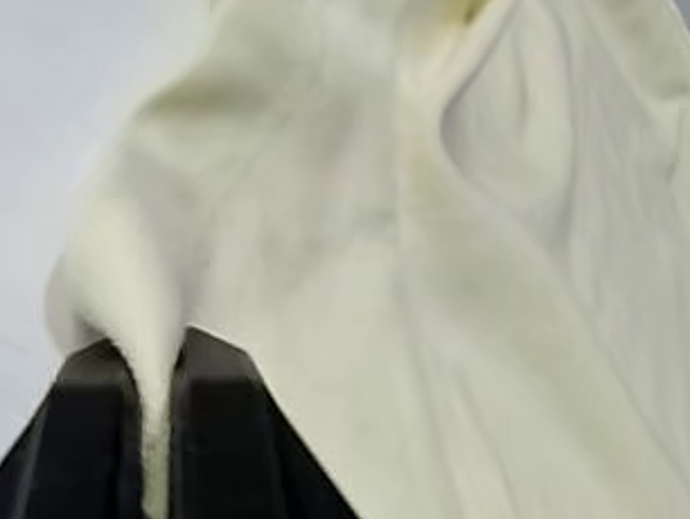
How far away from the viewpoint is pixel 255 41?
136 millimetres

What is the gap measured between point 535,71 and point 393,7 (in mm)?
74

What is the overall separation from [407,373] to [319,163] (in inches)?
1.74

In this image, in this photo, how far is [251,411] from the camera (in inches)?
2.72

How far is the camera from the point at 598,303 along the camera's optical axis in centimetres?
22.3

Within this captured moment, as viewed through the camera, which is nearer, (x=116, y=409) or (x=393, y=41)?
(x=116, y=409)

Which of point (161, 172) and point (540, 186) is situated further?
point (540, 186)

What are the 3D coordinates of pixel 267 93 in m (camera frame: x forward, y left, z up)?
(0.133, 0.015, 0.031)

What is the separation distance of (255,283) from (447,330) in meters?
0.054

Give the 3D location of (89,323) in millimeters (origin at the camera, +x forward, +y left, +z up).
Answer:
(87, 34, -8)

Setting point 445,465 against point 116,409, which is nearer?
point 116,409

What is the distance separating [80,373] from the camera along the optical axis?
0.068 meters

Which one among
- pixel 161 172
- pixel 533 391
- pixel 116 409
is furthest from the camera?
pixel 533 391

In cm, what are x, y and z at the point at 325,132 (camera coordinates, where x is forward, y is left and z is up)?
(14.3, 0.4, 2.5)

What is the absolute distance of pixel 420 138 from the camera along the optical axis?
0.170 m

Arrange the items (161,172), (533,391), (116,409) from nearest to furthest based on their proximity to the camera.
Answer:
(116,409)
(161,172)
(533,391)

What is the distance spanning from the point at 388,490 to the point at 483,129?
0.117m

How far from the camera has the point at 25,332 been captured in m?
0.087

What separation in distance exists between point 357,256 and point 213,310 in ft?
0.132

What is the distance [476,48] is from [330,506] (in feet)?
0.563

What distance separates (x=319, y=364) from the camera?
4.60 inches

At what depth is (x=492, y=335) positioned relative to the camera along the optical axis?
0.164 metres

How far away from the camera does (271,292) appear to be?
0.376ft
